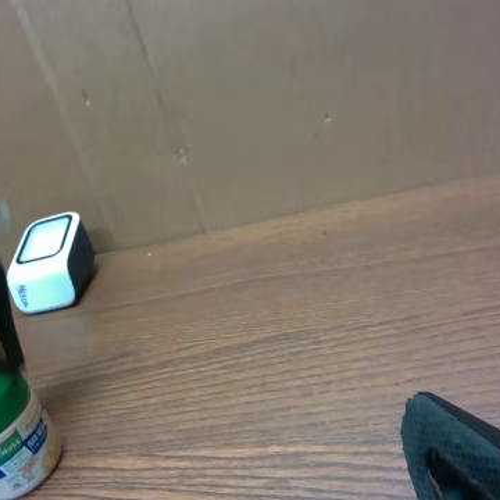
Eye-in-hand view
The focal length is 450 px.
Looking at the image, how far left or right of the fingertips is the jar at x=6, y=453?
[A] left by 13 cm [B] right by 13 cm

A

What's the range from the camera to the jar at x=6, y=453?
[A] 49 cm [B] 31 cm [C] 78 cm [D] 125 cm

B

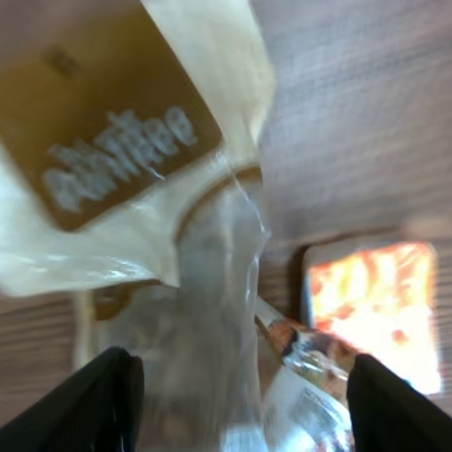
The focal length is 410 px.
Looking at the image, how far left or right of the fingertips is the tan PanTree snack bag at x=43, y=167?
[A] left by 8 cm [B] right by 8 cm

A

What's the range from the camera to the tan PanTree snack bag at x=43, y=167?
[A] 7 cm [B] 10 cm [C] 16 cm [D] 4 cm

C

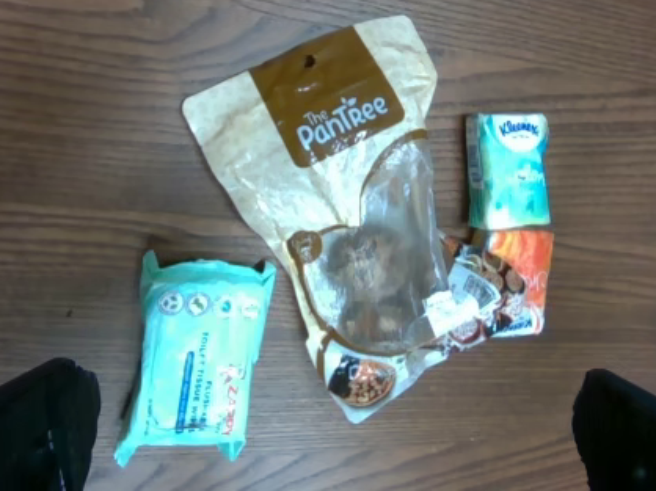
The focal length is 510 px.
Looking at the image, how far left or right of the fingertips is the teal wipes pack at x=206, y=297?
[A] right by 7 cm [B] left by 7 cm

B

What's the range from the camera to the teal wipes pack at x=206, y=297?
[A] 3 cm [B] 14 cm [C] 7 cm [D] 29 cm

D

